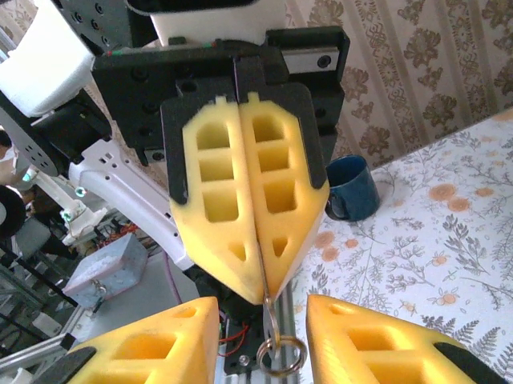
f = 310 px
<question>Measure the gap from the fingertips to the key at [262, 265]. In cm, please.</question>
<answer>1.4 cm.</answer>
